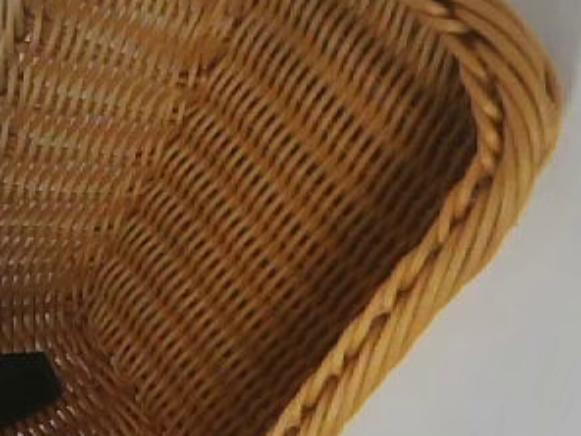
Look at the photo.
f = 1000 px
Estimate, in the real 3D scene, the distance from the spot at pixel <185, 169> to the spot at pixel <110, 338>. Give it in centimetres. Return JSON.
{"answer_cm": 8.3}

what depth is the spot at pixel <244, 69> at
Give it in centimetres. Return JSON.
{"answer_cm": 36.4}

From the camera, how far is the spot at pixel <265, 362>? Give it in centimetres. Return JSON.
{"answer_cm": 36.5}

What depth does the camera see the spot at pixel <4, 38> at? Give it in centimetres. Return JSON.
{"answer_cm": 33.1}

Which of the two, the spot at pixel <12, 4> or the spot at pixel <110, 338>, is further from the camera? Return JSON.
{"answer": "spot at pixel <110, 338>"}

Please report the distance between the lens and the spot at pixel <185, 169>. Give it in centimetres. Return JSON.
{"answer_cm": 38.5}

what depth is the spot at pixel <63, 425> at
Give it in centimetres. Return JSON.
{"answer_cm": 38.9}

